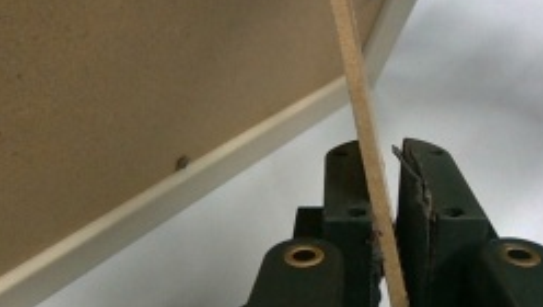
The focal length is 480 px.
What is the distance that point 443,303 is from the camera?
0.075 m

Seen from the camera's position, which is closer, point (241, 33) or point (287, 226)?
point (241, 33)

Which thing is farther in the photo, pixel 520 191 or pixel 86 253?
pixel 520 191

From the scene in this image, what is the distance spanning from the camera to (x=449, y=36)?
0.299 metres

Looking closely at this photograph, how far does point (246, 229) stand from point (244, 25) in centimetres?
8.3

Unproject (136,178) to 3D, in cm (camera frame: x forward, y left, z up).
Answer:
(17.1, 4.5, -0.9)

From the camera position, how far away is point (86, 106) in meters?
0.134

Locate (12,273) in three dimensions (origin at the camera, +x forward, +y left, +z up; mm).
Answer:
(158, 80, -37)

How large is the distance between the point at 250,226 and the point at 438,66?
16.0cm

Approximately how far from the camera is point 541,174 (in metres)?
0.230

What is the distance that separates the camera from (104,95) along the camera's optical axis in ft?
0.444

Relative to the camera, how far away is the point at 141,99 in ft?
0.480

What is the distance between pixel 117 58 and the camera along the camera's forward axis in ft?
0.425

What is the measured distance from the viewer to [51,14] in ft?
0.359

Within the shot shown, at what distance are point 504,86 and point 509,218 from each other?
99mm

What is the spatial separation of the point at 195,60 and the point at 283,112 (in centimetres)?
7.0

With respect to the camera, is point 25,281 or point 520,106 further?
point 520,106
